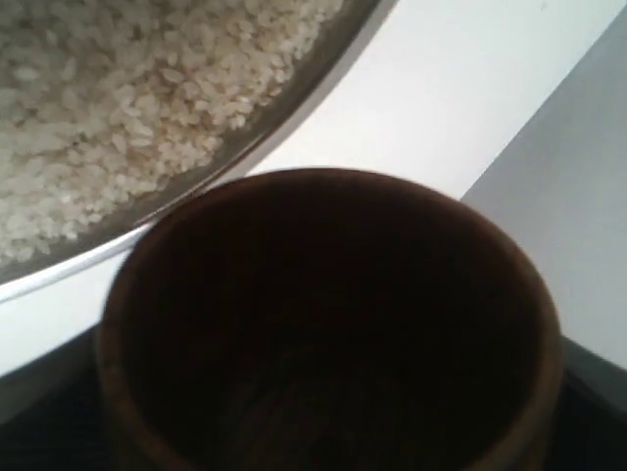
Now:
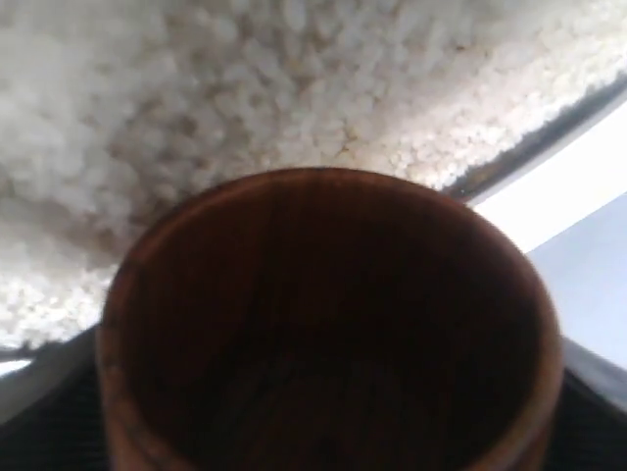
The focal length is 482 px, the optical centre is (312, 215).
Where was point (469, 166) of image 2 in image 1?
[320, 21]
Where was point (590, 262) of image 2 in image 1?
[565, 163]
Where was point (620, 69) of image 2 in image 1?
out of view
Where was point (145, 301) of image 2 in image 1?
on the gripper
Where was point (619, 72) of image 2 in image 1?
out of view
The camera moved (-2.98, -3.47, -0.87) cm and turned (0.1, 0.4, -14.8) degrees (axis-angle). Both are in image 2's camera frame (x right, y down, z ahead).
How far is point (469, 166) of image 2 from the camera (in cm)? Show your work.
Same point in image 1: (320, 21)
Lens distortion: small
Without the rotation = (320, 21) rotated by (-0.1, -0.4, 14.8) degrees = (366, 30)
Parallax in y = 30 - 166 = -136 px
Pixels from centre = 30 - 215 = -185 px
Depth = (focal length * move down - pixels from centre * move ahead) / parallax = (482 * (-3.47) - (-185) * (-0.87)) / (-136) = (-1672.54 - 160.95) / (-136) = -1833.49 / (-136) = 13.5 cm
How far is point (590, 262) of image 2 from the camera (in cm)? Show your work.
Same point in image 1: (565, 163)
Lens distortion: small
Without the rotation = (565, 163) rotated by (-0.1, -0.4, 14.8) degrees = (565, 230)
Parallax in y = 230 - 262 = -32 px
Pixels from centre = 230 - 215 = 15 px
Depth = (focal length * move down - pixels from centre * move ahead) / parallax = (482 * (-3.47) - 15 * (-0.87)) / (-32) = (-1672.54 - (-13.05)) / (-32) = -1659.49 / (-32) = 51.9 cm
